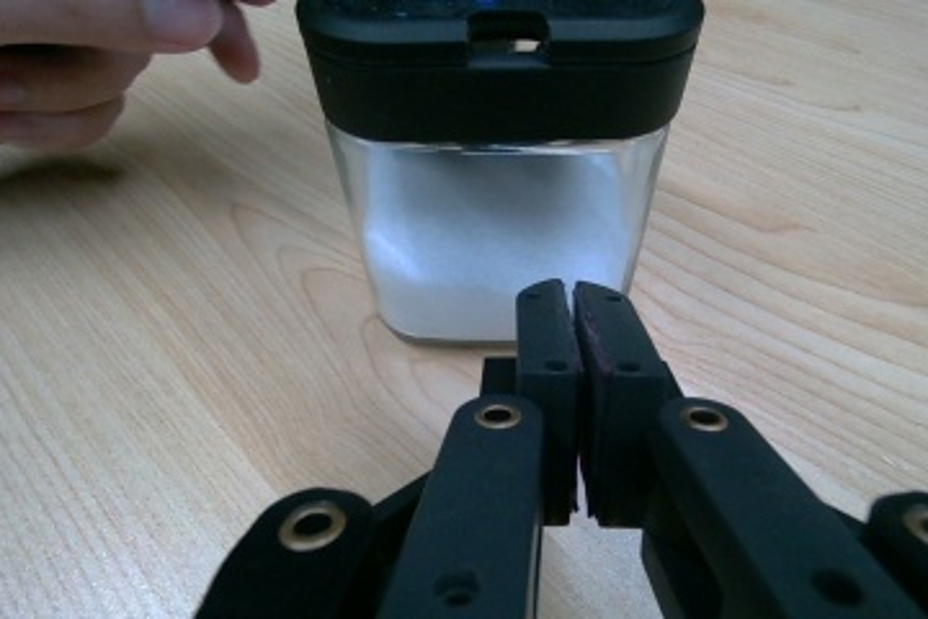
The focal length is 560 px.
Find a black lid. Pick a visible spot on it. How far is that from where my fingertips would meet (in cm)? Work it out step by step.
Where the fingertips would meet: pixel (566, 342), depth ~ 11.2 cm
Black lid: pixel (444, 70), depth ~ 9.3 cm
Ahead = object depth - fingertip depth = 9.3 - 11.2 = -1.9 cm
Right of the fingertips ~ -2.2 cm
Down from the fingertips ~ -4.6 cm
Straight-line distance = sqrt(ahead**2 + right**2 + down**2) = sqrt((-1.9)**2 + (-2.2)**2 + (-4.6)**2) = 5.4 cm
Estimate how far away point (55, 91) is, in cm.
16.1
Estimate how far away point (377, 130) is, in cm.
10.2
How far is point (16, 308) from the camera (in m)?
0.163
